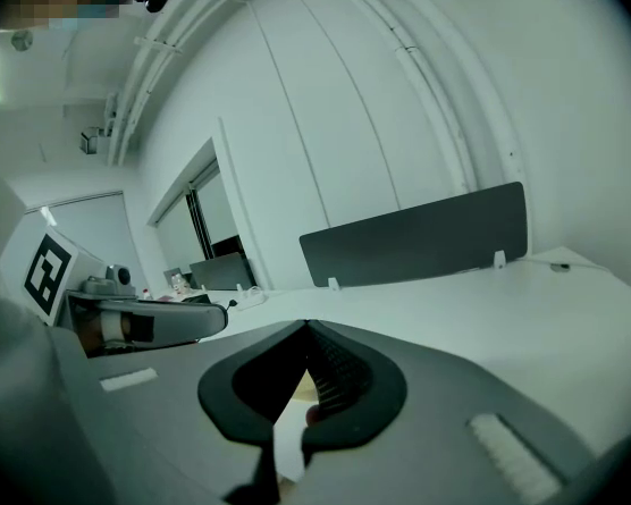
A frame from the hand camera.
Q: Is the point at (x=347, y=212) less than 400 mm out from the lens? Yes or no?
A: No
Q: Please report the distance between the lens and the point at (x=194, y=222).
A: About 1461 mm
Q: the depth at the point at (x=188, y=132)?
A: About 958 mm
